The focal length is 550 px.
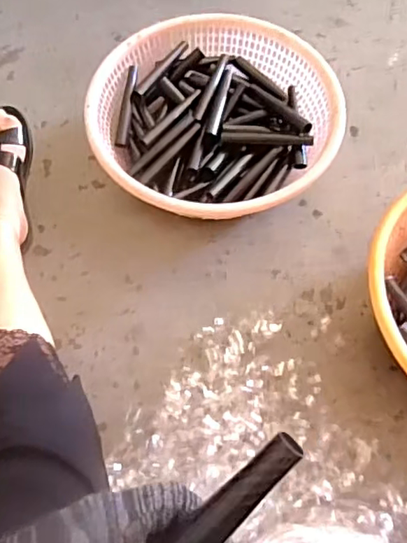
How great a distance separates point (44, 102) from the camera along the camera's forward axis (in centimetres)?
102.1

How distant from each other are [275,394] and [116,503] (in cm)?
52.8

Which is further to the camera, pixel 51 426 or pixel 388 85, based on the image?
pixel 388 85

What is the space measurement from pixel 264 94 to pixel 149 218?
289 mm

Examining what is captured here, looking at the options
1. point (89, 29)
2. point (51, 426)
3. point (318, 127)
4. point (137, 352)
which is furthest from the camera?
point (89, 29)

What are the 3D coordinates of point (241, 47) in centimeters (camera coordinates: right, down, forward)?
(6.7, -39.5, 96.1)

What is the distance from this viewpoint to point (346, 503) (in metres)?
0.728

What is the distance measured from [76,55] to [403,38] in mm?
653

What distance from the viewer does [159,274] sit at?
87.9cm

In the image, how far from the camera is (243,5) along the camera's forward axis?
3.785 feet

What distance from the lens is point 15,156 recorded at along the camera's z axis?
2.726ft

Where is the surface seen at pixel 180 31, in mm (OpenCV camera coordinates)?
(-40, -425, 959)

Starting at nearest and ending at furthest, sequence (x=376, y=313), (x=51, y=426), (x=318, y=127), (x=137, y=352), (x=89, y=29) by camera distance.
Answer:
1. (x=51, y=426)
2. (x=376, y=313)
3. (x=137, y=352)
4. (x=318, y=127)
5. (x=89, y=29)

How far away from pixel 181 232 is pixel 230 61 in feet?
1.062

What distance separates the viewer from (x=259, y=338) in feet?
2.677

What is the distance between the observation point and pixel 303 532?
2.127 feet

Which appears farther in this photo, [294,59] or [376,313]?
[294,59]

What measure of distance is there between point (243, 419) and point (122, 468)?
168mm

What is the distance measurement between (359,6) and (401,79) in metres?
0.208

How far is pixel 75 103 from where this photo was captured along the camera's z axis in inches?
40.12

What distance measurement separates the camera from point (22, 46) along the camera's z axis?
1.080 meters

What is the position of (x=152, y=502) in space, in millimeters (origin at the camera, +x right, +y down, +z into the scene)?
(-27, 121, 299)
